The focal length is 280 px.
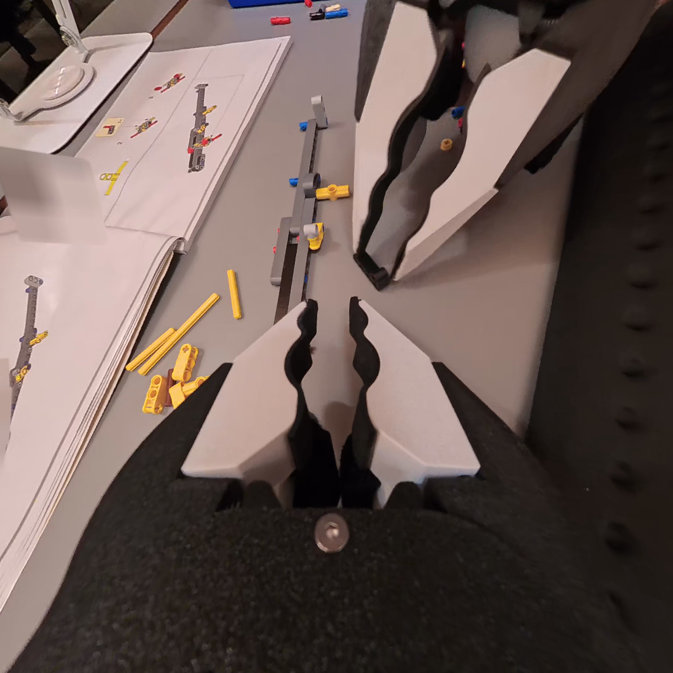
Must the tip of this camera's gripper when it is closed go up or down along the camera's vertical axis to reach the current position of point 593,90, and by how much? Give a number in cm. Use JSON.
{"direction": "up", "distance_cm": 6.8}

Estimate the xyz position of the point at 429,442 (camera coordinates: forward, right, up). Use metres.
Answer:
(0.070, 0.023, -0.026)

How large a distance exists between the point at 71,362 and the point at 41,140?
0.32 m

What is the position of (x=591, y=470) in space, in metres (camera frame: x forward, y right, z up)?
(0.107, 0.097, -0.051)

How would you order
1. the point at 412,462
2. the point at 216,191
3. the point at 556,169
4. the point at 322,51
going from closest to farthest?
the point at 412,462 < the point at 556,169 < the point at 216,191 < the point at 322,51

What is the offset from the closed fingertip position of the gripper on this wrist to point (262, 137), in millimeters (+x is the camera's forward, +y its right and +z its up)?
(101, -67, 164)

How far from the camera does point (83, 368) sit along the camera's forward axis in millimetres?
191

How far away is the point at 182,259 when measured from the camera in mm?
219

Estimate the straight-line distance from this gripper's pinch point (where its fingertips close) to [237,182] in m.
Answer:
0.17

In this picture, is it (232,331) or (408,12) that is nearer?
(408,12)

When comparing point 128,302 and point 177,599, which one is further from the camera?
point 128,302

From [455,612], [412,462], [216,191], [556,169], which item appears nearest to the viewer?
[455,612]

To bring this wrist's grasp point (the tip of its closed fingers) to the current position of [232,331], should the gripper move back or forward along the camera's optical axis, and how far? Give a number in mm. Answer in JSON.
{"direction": "forward", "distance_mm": 34}

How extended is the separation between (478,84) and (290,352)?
12.4 cm

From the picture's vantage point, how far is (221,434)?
0.07m

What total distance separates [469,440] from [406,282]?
11.9cm

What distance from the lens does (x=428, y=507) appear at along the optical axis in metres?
0.06

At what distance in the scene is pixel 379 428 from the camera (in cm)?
7.3

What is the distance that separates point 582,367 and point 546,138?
0.306 feet

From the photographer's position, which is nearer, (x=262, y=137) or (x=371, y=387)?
(x=371, y=387)

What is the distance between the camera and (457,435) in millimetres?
72

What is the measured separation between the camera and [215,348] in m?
0.18

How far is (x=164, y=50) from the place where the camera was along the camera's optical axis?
13.94 inches

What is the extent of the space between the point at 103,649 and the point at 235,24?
0.53 metres

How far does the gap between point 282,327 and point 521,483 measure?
88 mm

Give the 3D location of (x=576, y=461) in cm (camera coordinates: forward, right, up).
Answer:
(11.0, 9.4, -4.9)

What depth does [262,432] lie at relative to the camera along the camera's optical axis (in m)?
0.07
